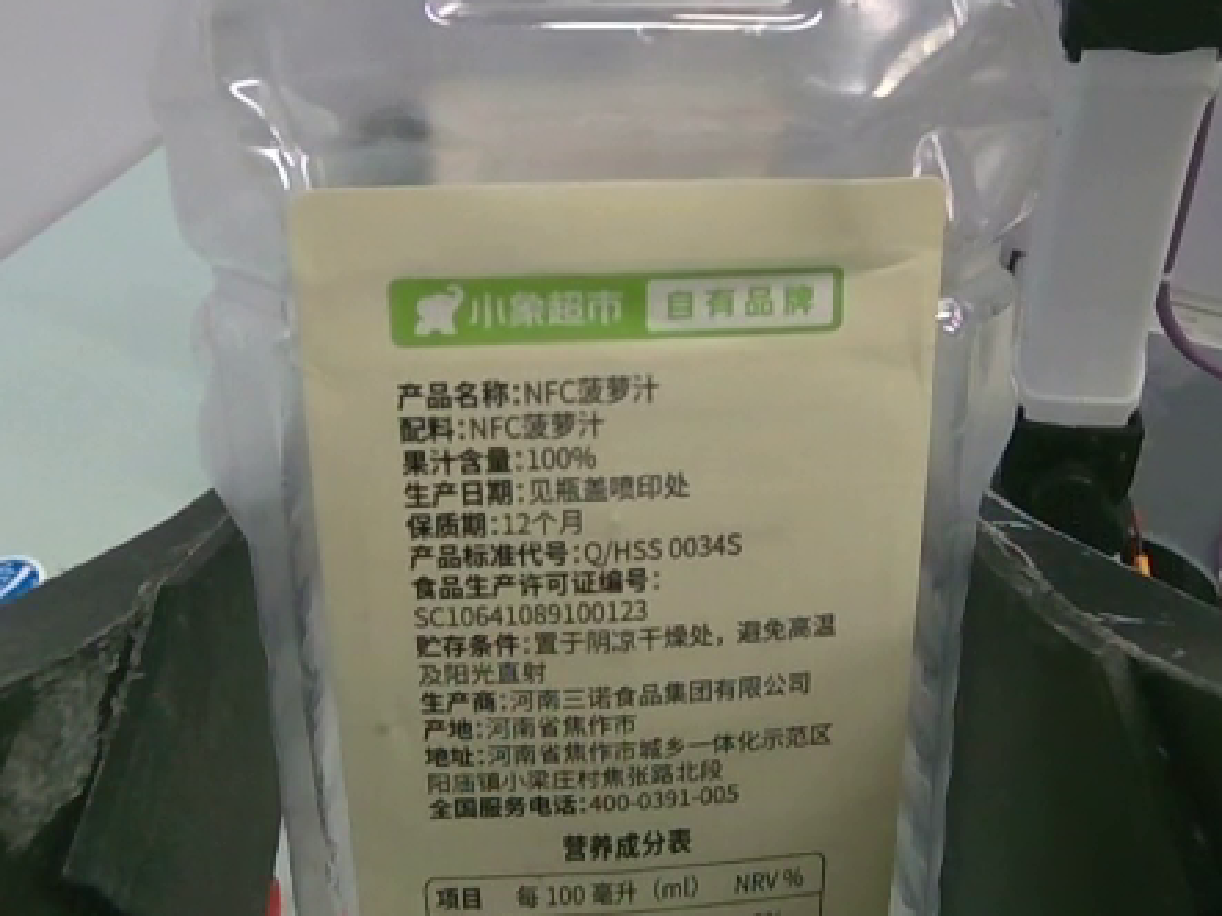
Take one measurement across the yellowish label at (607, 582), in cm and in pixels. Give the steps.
Physical size ≈ 5.3 cm
Edge pixels: (326, 582), (917, 582)
Apparent size = 917 − 326 = 591 px
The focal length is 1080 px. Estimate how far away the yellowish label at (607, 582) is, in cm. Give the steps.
Depth = focal length × physical size / apparent size = 1080 × 5.3 / 591 = 9.7 cm
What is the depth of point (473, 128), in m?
0.088
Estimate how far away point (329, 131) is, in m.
0.087
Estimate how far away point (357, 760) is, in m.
0.097
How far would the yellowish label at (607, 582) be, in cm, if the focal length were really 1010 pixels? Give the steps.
Depth = focal length × physical size / apparent size = 1010 × 5.3 / 591 = 9.1 cm
